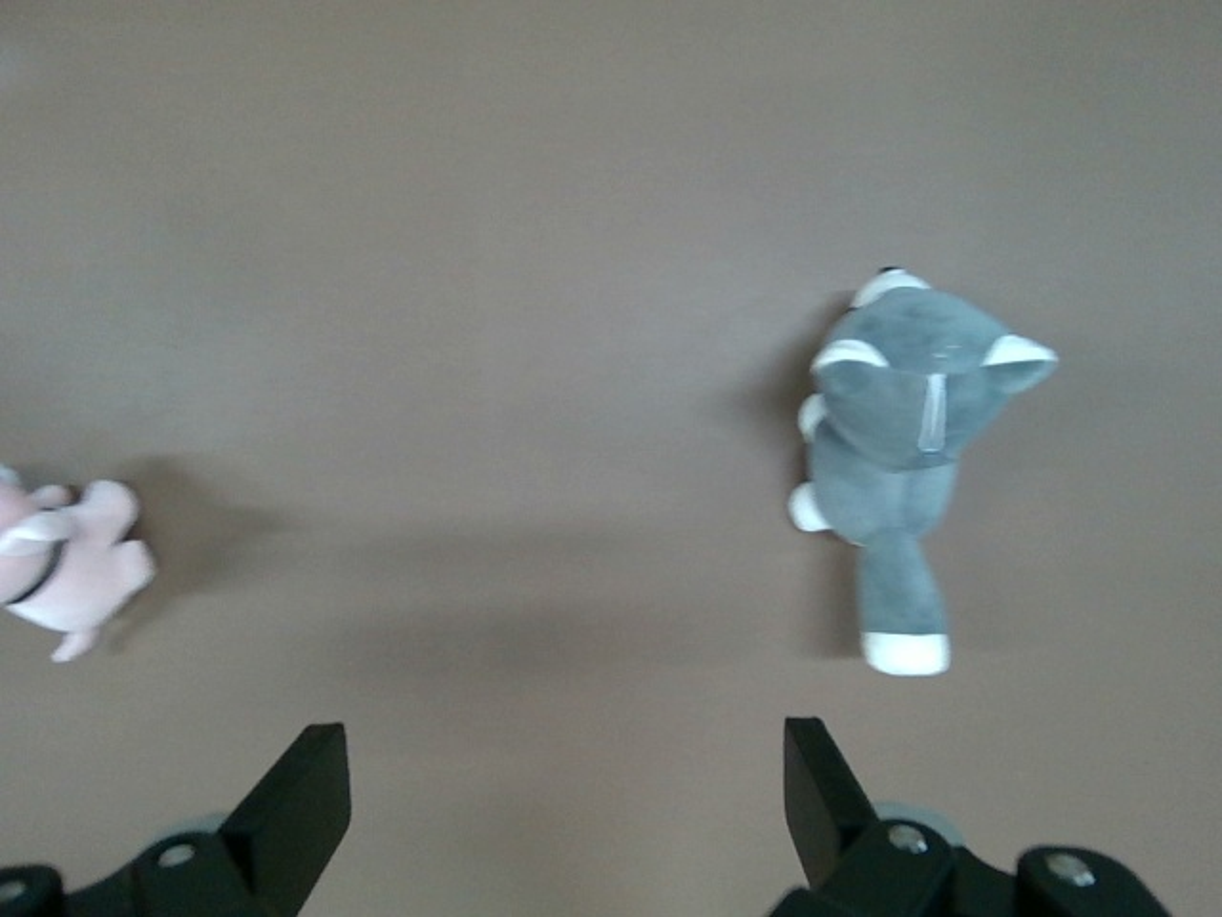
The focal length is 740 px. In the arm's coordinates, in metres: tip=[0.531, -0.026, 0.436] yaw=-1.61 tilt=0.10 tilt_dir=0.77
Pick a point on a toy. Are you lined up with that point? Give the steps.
Toy: pixel (919, 371)
Where the gripper would land: (635, 507)
Error right in the image ≈ 0.175 m
Error up in the image ≈ 0.098 m
Image right, in the arm's axes = (cos(yaw), sin(yaw)) = (cos(-1.61), sin(-1.61)) = (-0.039, -0.999)
Image up, in the arm's axes = (-sin(yaw), cos(yaw)) = (0.999, -0.039)
Move = error right × image right + error up × image up = 0.175 × (-0.039, -0.999) + 0.098 × (0.999, -0.039) = (0.091, -0.179) m
Target = tip + move = (0.531, -0.026) + (0.091, -0.179) = (0.622, -0.205) m
Length of the move = √(0.091² + (-0.179)²) = 0.201 m
Lined up (within 0.02 m)? 0.201 ≥ 0.02, so no
